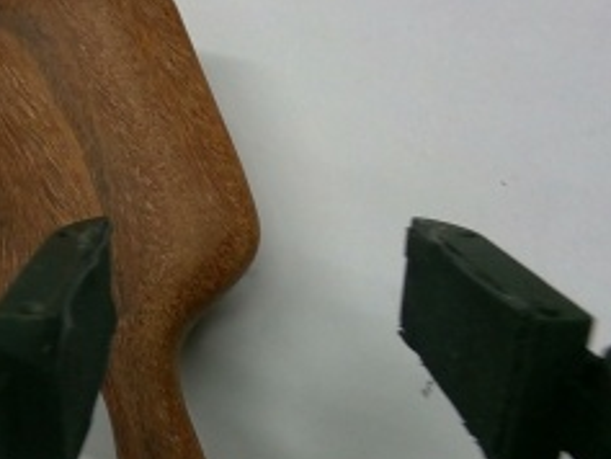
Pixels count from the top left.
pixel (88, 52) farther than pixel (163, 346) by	0.03 m.
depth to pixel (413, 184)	0.20 m.
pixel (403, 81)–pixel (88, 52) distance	0.12 m.
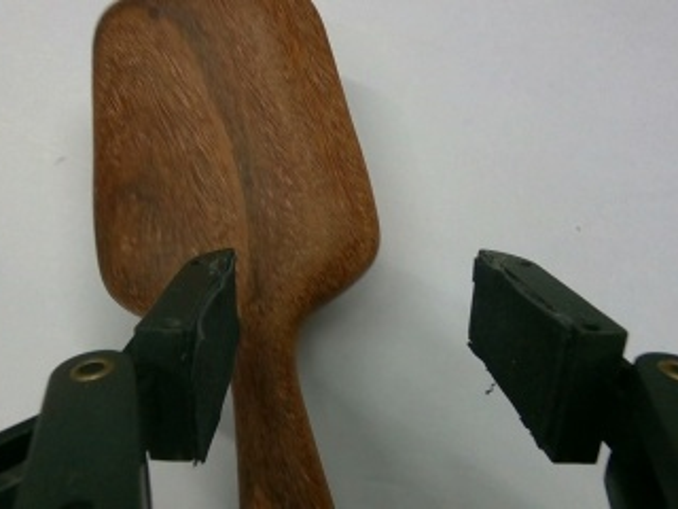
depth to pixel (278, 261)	0.12 m.
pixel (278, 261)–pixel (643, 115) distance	0.19 m.
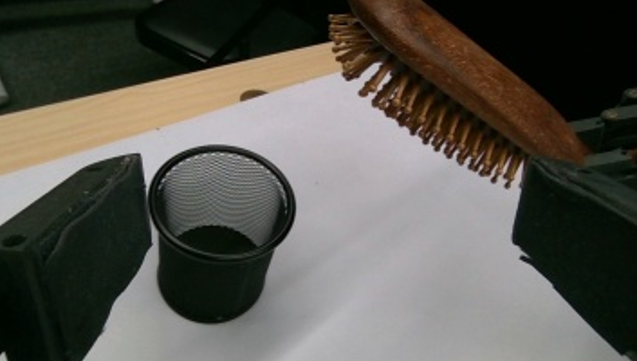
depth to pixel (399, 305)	0.34 m.
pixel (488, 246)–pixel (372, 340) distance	0.18 m.
